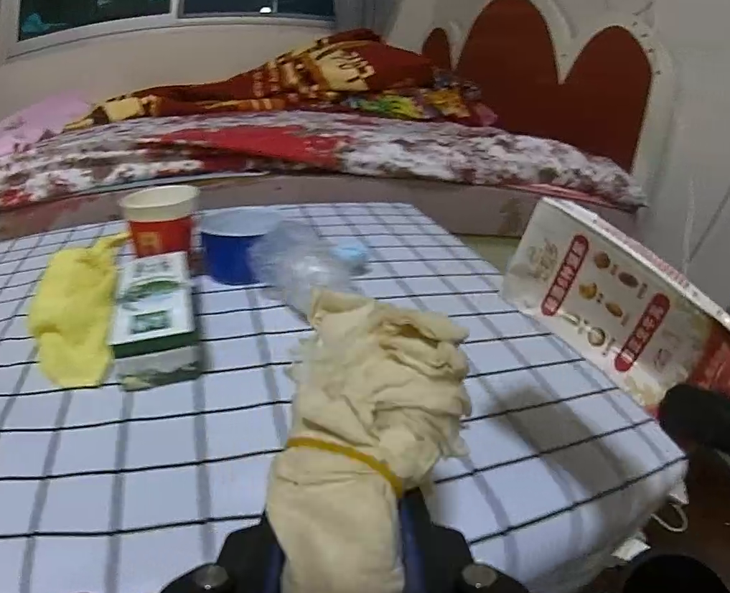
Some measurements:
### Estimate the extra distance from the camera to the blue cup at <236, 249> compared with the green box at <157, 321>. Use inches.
~4.3 inches.

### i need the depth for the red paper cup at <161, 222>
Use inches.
~13.3 inches.

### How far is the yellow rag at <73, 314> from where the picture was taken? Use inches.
~10.6 inches.

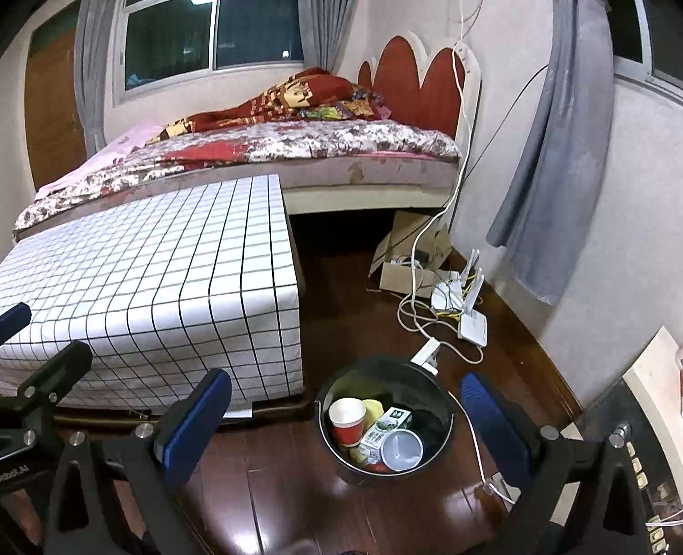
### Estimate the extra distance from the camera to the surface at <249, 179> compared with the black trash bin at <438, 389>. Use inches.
~11.2 inches.

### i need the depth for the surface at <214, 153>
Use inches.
~30.2 inches.

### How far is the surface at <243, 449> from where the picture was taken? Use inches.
~21.8 inches.

